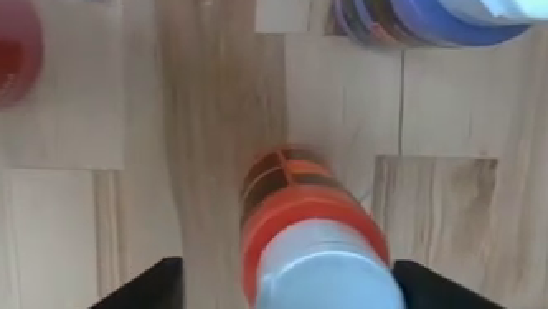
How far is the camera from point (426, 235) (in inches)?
7.83

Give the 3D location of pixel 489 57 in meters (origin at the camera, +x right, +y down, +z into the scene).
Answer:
(0.073, -0.033, 0.189)

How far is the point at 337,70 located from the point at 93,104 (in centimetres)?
8.5

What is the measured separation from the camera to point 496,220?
20.0cm

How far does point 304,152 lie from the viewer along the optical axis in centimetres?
18.7

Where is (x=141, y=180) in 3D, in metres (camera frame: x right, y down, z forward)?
(-0.048, 0.010, 0.188)

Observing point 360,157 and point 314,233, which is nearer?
point 314,233

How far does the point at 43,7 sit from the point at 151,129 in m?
0.053

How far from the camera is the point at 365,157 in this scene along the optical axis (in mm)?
192

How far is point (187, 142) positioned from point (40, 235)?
0.212ft

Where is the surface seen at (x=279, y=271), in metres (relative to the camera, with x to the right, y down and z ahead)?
(0.001, 0.021, 0.094)

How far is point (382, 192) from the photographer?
195mm

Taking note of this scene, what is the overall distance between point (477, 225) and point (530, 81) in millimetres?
53

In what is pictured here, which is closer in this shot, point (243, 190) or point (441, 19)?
point (441, 19)

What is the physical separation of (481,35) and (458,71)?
0.270 feet

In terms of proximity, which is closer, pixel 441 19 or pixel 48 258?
pixel 441 19

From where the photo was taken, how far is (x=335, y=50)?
185 mm

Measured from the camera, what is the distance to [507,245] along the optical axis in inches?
7.94

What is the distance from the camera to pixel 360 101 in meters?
0.189

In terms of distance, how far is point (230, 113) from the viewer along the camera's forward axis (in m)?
0.187

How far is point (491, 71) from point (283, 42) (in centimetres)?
7.2
